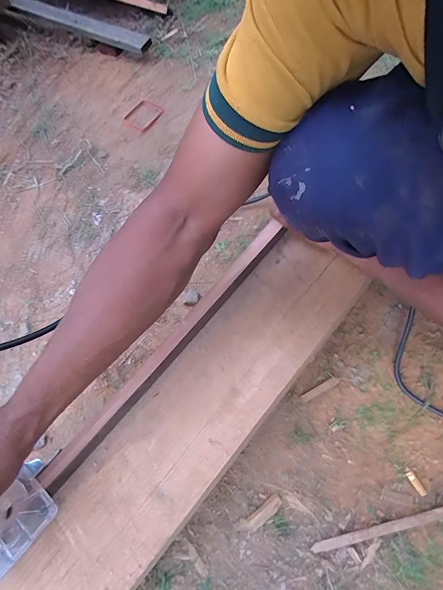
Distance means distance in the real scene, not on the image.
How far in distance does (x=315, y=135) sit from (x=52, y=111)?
732 mm

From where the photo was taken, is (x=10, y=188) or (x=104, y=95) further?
(x=104, y=95)

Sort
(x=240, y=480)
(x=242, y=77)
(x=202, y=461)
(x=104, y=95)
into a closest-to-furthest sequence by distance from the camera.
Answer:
(x=242, y=77), (x=202, y=461), (x=240, y=480), (x=104, y=95)

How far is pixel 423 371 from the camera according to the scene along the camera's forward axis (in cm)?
49.6

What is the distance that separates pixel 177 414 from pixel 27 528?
7.09 inches

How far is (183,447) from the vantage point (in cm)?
39.4

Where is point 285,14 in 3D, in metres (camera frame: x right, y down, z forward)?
(0.040, -0.175, 0.218)

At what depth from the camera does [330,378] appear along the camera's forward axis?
493 mm

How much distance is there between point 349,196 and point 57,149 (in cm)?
67.3

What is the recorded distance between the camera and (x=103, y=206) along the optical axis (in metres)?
0.65

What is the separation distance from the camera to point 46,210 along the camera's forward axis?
648mm

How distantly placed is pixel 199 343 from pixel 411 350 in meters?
0.32

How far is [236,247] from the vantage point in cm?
59.6

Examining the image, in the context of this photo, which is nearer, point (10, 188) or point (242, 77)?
point (242, 77)

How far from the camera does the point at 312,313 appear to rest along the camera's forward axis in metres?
0.45

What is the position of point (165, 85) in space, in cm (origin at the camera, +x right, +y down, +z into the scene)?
(-12.5, -46.6, 77.2)

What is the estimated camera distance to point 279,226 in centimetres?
48.4

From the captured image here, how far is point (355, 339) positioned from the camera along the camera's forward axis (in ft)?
1.71

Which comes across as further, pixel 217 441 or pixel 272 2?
pixel 217 441

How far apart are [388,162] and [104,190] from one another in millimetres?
557

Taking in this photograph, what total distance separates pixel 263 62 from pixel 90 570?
483 mm

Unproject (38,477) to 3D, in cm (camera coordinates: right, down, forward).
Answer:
(-19.7, 19.6, 36.6)

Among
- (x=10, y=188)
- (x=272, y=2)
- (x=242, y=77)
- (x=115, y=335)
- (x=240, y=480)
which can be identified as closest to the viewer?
(x=272, y=2)
